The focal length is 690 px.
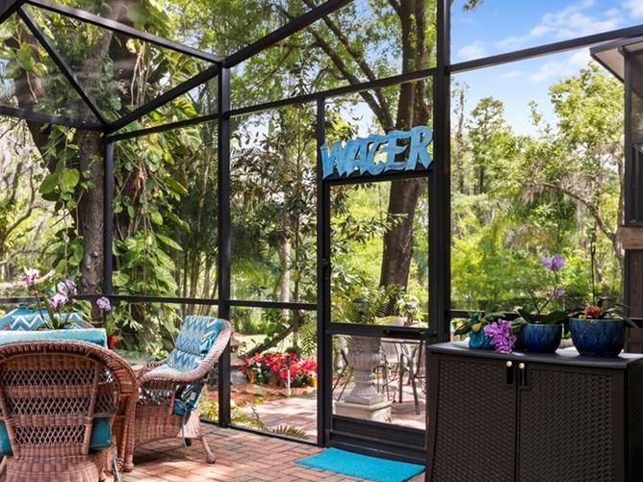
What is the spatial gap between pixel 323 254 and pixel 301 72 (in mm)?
1683

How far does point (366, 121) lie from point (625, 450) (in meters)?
2.70

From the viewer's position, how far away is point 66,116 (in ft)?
20.4

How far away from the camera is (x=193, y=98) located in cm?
601

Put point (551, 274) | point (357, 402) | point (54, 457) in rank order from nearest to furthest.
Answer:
1. point (54, 457)
2. point (551, 274)
3. point (357, 402)

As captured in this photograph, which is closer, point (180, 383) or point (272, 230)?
point (180, 383)

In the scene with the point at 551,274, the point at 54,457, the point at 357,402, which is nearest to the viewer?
the point at 54,457

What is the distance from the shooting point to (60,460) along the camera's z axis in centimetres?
337

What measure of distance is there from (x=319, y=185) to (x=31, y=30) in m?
2.45

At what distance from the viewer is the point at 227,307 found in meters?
5.60

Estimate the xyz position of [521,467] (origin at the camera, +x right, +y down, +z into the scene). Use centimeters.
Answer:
(101, 116, 360)

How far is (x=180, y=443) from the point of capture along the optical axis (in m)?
5.05

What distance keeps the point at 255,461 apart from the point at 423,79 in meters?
2.82

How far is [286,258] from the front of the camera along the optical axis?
5388 mm

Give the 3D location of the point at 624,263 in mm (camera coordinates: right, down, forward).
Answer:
(1658, 124, 3965)

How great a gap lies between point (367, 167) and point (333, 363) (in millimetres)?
1451

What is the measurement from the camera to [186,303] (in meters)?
5.88

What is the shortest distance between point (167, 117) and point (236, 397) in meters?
2.59

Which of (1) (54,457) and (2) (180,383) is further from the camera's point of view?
(2) (180,383)

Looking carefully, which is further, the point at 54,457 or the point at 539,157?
the point at 539,157

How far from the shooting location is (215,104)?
5889 millimetres

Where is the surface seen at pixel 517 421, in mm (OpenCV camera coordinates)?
(1002, 934, 3633)

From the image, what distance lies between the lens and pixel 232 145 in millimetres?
5656
